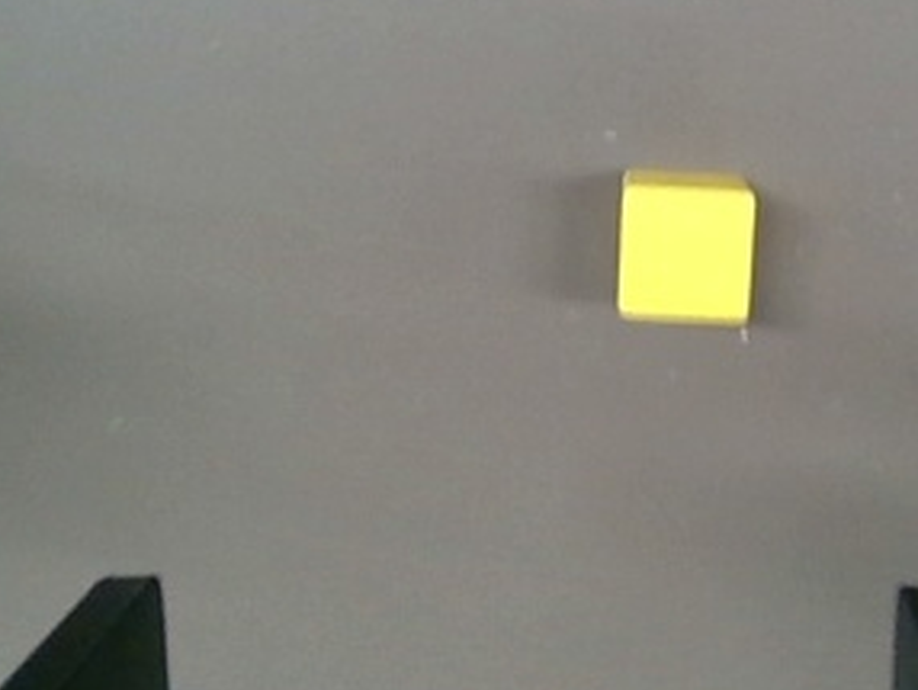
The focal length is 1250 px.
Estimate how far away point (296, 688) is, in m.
0.546
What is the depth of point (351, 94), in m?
0.512
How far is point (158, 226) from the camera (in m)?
0.521
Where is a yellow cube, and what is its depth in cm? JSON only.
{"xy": [691, 223], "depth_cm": 46.4}
